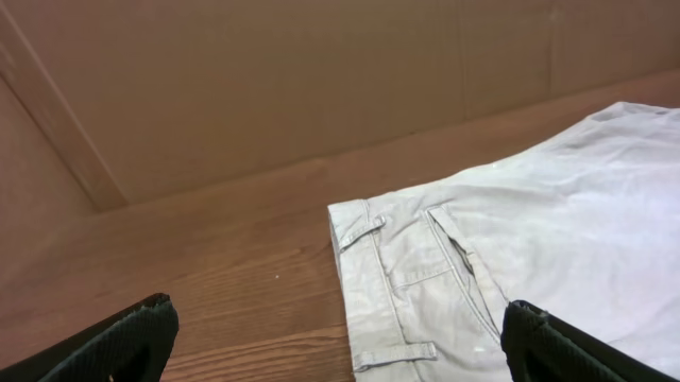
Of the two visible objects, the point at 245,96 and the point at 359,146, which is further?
the point at 359,146

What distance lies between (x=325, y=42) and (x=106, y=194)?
53.7cm

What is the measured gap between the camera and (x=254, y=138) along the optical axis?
24.66 inches

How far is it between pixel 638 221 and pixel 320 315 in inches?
12.03

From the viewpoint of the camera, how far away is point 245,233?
473 mm

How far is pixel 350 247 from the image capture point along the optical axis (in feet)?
1.25

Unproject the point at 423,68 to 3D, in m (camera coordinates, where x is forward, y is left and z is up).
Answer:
(0.563, -0.133, 0.202)

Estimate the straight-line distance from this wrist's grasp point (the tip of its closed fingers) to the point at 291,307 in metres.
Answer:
0.26

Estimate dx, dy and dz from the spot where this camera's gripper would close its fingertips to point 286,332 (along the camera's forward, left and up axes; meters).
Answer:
(0.216, 0.049, -0.094)

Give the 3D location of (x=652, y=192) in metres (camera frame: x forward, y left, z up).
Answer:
(0.340, -0.310, -0.001)

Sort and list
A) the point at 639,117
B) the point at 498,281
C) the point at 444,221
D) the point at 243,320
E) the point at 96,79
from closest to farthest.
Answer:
the point at 498,281
the point at 243,320
the point at 444,221
the point at 639,117
the point at 96,79

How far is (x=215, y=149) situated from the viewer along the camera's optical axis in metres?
0.64

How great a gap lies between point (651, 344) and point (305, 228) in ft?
1.12

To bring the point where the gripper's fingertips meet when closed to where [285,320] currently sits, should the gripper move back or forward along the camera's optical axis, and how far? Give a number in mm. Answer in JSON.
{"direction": "forward", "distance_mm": 227}

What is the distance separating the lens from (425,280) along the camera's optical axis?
1.034ft

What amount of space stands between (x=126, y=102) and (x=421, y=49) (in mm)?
512

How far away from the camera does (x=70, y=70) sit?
1.888ft

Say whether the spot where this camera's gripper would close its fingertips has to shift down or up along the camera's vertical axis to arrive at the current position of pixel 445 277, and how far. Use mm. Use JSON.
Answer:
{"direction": "down", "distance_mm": 44}

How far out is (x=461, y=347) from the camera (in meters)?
0.26

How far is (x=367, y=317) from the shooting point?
11.72 inches

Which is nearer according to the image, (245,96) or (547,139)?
(547,139)

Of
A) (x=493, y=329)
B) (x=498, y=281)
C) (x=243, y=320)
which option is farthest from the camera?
(x=243, y=320)

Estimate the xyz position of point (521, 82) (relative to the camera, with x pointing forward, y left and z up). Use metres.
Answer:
(0.577, -0.302, 0.185)

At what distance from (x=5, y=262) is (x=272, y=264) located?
1.587ft

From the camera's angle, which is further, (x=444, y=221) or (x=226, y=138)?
(x=226, y=138)

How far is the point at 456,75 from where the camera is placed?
1.868 feet

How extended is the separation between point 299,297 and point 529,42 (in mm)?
527
